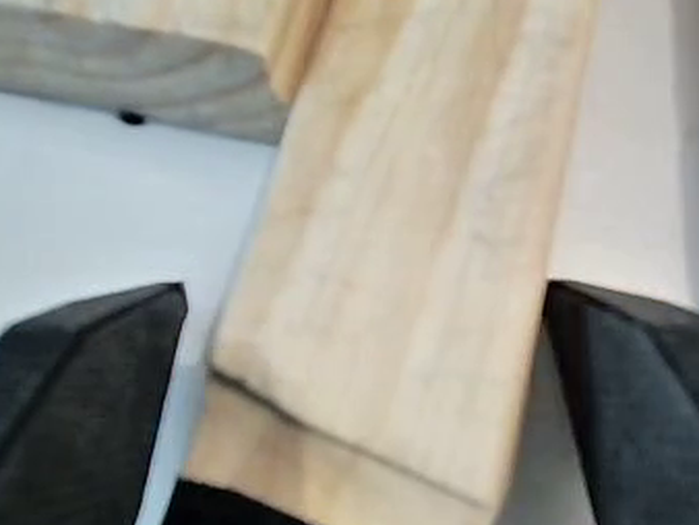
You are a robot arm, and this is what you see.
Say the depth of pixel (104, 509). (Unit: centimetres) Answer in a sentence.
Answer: Pixel (104, 509) appears at a camera distance of 7.6 centimetres.
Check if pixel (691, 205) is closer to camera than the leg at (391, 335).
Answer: nope
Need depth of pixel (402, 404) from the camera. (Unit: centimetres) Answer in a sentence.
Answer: Pixel (402, 404) appears at a camera distance of 8.0 centimetres.
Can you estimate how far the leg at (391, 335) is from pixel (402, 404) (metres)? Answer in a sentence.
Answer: Pixel (402, 404) and the leg at (391, 335) sit about 0.009 metres from each other.
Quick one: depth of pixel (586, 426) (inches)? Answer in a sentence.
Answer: Seen from the camera, pixel (586, 426) lies at a depth of 3.3 inches.
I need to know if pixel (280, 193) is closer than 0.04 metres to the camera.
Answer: nope
